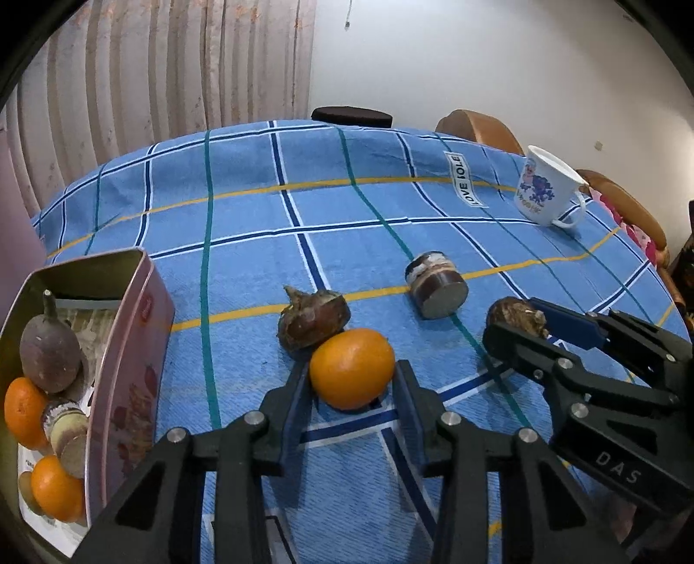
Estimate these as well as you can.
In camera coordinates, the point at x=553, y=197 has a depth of 269 millimeters.
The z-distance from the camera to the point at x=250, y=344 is 140 millimeters.
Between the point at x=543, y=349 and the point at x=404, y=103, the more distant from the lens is the point at x=404, y=103.
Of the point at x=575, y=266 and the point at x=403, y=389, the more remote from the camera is the point at x=575, y=266.
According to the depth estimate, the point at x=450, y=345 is 155 millimeters from the camera.
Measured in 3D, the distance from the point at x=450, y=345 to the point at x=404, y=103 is 2548 millimeters.
